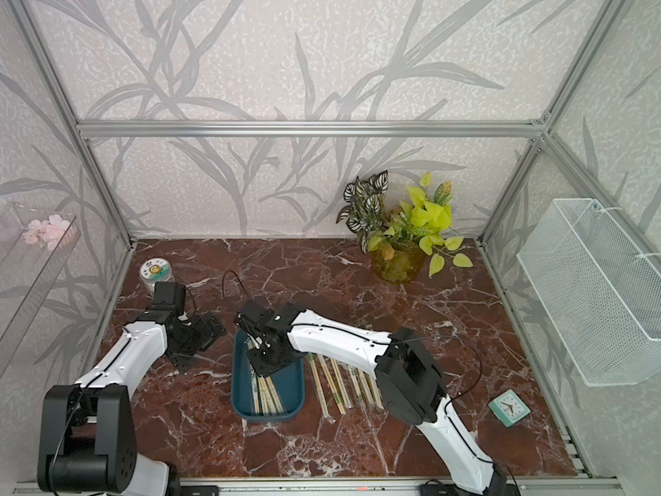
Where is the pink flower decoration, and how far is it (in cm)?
(54, 230), 77.2 cm
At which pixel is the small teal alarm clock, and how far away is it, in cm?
(507, 406), 86.0 cm
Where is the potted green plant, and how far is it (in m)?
(396, 239), 0.981 m
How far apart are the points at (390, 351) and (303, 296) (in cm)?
52.0
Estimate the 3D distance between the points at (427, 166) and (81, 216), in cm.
97.4
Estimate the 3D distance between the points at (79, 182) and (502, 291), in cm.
126.1
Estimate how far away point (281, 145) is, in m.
1.025
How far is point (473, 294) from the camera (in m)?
1.093
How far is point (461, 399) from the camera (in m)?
0.900
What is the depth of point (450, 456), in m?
0.617
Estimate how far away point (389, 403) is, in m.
0.575
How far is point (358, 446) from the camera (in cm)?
82.6
